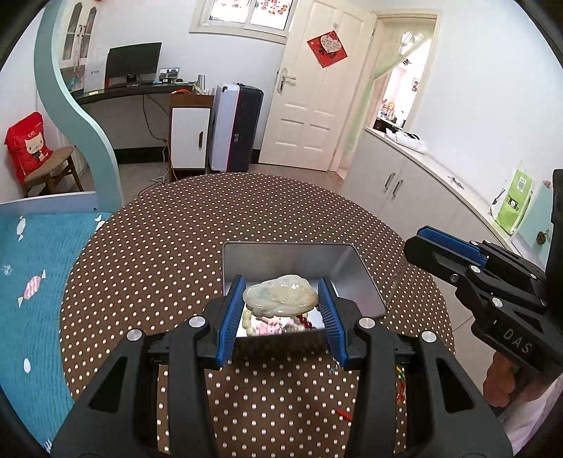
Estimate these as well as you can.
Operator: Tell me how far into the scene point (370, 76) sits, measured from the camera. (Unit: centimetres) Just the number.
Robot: 175.1
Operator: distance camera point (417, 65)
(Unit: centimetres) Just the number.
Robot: 279.9
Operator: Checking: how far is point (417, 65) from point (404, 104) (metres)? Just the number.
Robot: 0.996
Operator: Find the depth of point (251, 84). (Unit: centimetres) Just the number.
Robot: 166.8
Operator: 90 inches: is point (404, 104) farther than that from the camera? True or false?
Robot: True.
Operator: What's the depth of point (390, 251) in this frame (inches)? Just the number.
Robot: 14.0
